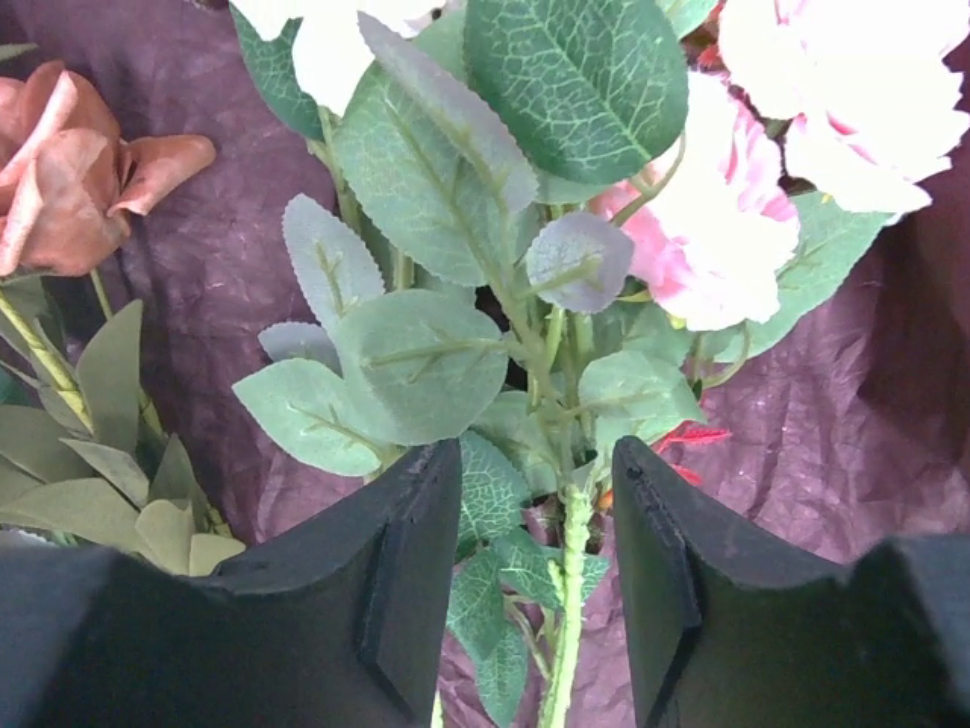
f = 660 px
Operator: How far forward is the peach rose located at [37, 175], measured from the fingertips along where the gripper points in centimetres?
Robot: Estimated 2.4 cm.
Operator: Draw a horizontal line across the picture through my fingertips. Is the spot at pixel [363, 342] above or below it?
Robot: In the picture, the spot at pixel [363, 342] is above the fingertips.
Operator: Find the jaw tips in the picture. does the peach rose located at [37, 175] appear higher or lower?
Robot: The peach rose located at [37, 175] is higher in the picture.
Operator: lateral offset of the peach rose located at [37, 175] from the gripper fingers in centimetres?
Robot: About 9.3 cm left, I think.
